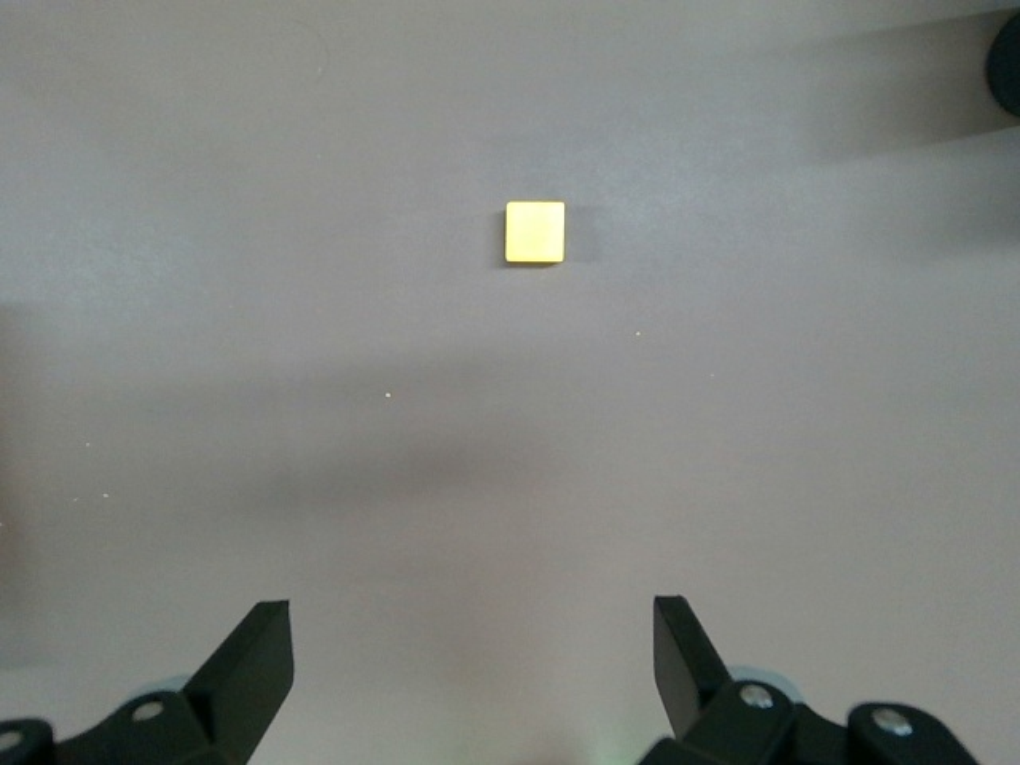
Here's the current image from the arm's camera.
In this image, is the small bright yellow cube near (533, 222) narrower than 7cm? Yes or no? yes
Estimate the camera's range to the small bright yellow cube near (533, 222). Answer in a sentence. The camera sees the small bright yellow cube near (533, 222) at a depth of 0.525m.
